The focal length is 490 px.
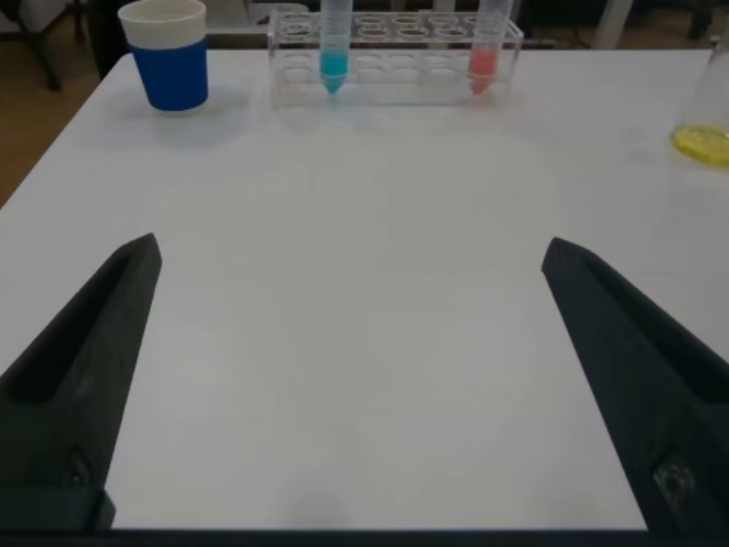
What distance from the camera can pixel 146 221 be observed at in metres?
0.35

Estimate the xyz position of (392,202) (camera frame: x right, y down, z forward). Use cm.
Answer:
(2.1, -5.5, 38.7)

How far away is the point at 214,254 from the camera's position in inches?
12.99

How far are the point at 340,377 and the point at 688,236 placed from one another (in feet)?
0.94

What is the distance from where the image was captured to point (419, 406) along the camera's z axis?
10.19 inches

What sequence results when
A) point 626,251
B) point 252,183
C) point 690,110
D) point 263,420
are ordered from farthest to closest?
point 690,110 > point 252,183 > point 626,251 > point 263,420

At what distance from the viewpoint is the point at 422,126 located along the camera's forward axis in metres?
0.48

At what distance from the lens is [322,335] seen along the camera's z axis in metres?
0.29

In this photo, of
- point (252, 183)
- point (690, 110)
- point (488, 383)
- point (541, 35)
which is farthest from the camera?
point (541, 35)

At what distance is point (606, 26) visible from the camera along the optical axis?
178.8 cm

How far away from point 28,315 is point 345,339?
0.640ft

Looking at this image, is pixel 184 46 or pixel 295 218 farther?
pixel 184 46

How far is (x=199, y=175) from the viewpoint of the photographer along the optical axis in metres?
0.40

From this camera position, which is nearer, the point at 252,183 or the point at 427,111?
the point at 252,183

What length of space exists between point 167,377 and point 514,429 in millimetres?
182

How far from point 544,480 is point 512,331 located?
0.293 feet

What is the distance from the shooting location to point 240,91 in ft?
1.69

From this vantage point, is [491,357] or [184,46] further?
[184,46]

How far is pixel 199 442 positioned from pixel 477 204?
0.27 metres

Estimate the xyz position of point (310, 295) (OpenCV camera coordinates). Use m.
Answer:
(-0.035, 0.014, 0.309)

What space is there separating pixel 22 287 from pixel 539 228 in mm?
361

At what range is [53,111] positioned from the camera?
6.444 ft

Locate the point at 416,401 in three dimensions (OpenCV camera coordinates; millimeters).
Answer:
(27, 67, 260)
